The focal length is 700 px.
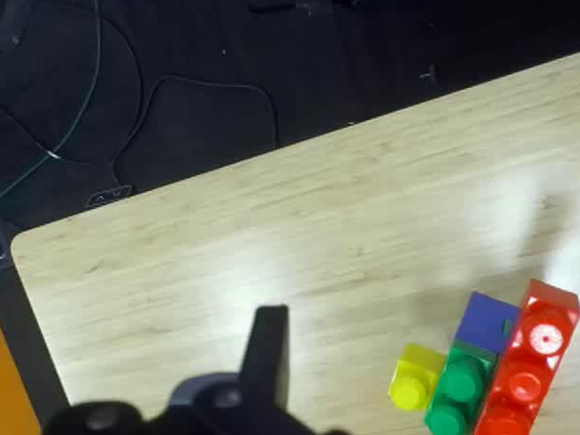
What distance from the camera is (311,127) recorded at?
1519mm

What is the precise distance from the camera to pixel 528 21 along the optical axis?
4.308ft

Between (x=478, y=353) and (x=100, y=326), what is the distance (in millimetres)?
405

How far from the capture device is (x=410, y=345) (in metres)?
0.556

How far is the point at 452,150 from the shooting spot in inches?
22.02

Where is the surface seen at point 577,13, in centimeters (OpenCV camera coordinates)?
(53.7, -38.1, 128.1)

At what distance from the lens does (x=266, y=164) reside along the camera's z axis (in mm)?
622

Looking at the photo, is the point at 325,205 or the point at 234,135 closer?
the point at 325,205

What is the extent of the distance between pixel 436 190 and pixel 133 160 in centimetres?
122.9

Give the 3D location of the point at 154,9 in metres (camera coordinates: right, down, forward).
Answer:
(-0.291, -0.453, 1.587)

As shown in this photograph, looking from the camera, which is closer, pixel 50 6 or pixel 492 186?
pixel 492 186

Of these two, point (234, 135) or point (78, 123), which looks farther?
point (78, 123)

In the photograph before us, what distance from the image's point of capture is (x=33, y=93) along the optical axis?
175.2cm

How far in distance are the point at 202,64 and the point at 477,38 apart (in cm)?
59.6

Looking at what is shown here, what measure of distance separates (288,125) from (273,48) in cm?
16.3

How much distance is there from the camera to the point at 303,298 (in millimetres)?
635

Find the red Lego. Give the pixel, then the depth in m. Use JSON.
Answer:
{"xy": [525, 383], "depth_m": 0.408}

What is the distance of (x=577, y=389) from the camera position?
0.565 m
